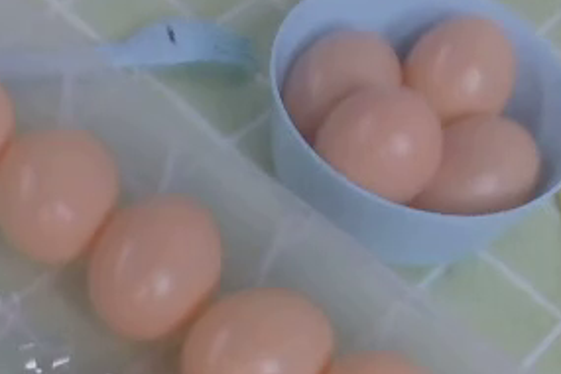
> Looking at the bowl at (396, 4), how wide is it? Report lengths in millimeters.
120 millimeters
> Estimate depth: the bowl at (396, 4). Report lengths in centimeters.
48.1 centimeters
